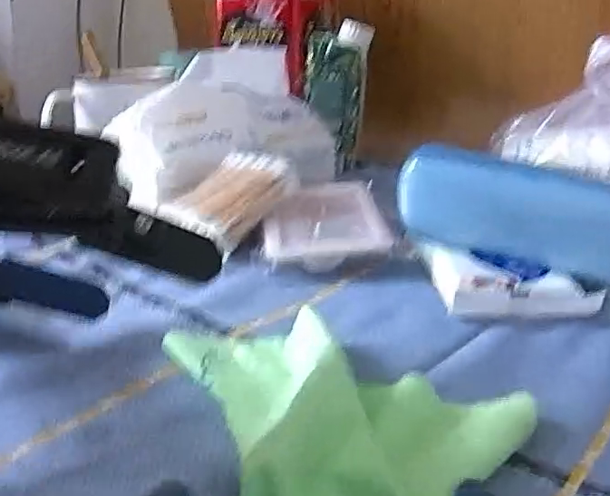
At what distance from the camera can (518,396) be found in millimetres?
218

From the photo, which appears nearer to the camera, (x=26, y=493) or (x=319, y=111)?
(x=26, y=493)

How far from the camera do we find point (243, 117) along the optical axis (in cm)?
45.1

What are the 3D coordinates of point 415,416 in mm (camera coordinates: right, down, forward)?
(36, 54, 212)

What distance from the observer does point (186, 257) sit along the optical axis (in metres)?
0.198

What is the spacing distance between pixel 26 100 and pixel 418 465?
757 mm

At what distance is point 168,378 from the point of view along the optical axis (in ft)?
0.826

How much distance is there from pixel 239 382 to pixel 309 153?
0.268 m

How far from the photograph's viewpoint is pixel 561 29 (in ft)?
1.736

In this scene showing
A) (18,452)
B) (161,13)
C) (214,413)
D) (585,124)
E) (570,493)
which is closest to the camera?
(570,493)

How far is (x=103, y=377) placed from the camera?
25.1 cm

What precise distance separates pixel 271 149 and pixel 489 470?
30.2 cm

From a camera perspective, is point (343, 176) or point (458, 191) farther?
point (343, 176)

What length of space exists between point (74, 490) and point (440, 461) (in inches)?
4.53

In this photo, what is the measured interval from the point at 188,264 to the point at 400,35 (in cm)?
48.9

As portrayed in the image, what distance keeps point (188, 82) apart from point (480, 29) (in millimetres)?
285

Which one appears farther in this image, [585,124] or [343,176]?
[343,176]

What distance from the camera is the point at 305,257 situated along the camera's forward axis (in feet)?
1.112

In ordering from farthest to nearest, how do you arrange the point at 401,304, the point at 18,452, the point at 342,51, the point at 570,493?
1. the point at 342,51
2. the point at 401,304
3. the point at 18,452
4. the point at 570,493

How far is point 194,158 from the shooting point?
412mm

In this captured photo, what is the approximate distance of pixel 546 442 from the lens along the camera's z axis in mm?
212

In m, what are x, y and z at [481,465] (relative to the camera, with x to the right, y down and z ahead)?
(0.055, 0.066, 0.195)

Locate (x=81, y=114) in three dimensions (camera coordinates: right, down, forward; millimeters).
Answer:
(-181, -111, 519)
